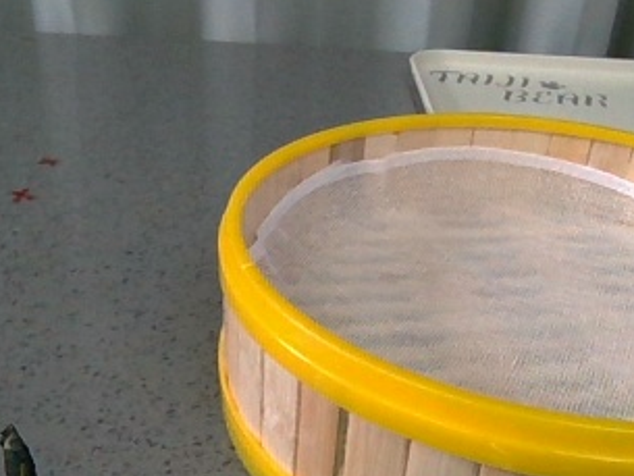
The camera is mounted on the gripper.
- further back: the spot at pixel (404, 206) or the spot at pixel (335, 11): the spot at pixel (335, 11)
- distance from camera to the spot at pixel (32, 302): 33.6 cm
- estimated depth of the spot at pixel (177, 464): 25.3 cm
